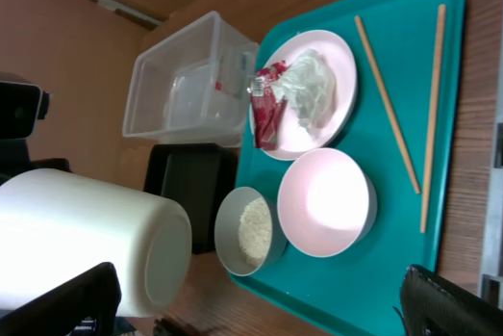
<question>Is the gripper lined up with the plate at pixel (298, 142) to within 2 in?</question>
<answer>no</answer>
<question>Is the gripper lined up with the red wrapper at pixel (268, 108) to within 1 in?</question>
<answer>no</answer>
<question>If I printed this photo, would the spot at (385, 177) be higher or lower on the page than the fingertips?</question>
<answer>higher</answer>
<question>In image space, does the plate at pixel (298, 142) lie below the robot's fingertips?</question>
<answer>no</answer>
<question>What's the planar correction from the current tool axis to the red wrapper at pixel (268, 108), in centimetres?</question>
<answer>1.2 cm to the right, 4.3 cm down</answer>
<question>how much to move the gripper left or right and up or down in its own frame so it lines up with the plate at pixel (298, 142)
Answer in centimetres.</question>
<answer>5.3 cm to the right, 7.9 cm down</answer>
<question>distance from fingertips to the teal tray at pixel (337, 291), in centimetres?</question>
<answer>30.4 cm</answer>
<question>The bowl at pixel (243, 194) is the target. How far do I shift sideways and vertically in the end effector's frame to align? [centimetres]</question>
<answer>2.4 cm to the left, 15.8 cm down</answer>
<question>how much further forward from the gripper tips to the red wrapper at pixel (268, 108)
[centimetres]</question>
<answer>38.5 cm</answer>
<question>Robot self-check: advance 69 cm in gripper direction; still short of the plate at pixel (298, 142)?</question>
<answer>no</answer>
